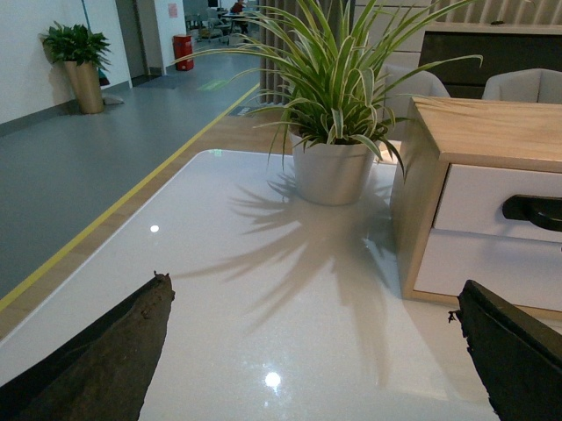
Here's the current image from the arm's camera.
> What distance separates the spot at pixel (x=441, y=152) from the camera, in mm? Digits only.
360
> please estimate depth for the drawer at (x=479, y=200)
I need it in mm. Digits only.
371
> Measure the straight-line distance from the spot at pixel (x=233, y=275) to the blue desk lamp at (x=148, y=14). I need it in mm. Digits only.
no blue desk lamp in view
